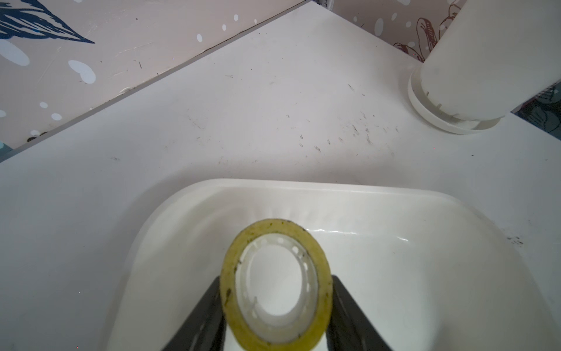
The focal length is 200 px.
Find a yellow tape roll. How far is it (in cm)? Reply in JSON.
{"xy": [306, 339], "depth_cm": 6.9}
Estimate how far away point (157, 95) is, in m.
0.26
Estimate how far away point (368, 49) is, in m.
0.33
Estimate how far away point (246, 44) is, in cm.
32.0
